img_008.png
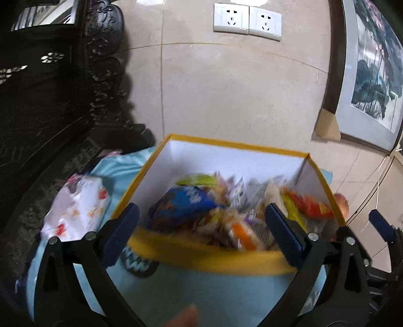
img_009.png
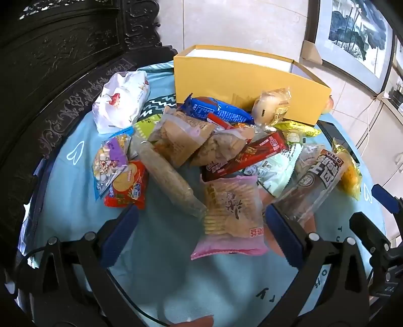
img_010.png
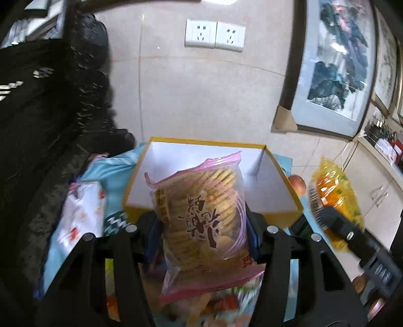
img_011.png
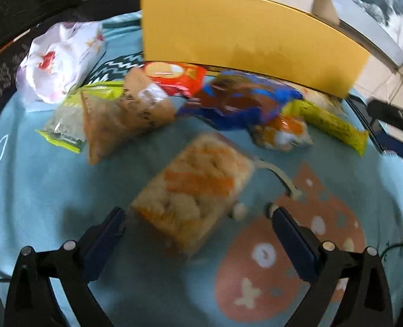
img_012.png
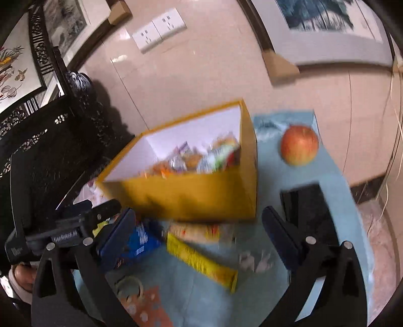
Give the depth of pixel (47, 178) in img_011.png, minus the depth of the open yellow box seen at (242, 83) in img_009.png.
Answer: -0.132 m
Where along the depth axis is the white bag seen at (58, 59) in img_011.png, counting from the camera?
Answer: 0.146 m
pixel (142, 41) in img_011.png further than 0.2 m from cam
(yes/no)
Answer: yes
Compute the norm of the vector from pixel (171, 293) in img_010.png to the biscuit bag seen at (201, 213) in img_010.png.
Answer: 0.058 m
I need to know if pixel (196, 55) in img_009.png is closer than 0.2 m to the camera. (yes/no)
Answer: no
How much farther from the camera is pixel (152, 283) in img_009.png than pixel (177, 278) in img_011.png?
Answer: 0.026 m
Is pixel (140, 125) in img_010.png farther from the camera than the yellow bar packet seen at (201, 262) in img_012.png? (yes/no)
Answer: yes
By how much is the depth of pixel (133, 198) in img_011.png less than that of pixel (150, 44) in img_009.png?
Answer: 0.272 m
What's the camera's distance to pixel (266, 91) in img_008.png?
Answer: 0.354 m
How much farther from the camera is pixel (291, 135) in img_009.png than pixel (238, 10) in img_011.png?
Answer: 0.078 m
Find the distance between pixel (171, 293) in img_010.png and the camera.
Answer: 0.070 m
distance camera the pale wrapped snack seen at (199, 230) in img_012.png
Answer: 0.226 m
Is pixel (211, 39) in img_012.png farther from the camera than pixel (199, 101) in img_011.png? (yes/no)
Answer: yes
